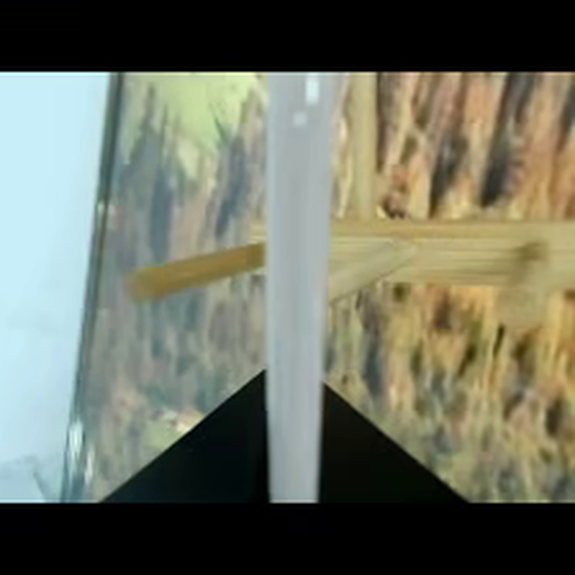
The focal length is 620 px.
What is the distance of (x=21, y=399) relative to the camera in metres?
0.356

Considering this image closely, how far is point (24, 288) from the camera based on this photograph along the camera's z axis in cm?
33.9

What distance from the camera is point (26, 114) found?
0.313m

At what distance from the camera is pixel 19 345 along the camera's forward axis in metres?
0.348

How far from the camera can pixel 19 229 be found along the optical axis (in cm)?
33.0

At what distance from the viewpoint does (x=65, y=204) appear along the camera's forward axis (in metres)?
0.320

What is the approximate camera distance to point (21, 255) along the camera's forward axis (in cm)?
33.4

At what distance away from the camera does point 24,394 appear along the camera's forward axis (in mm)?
355
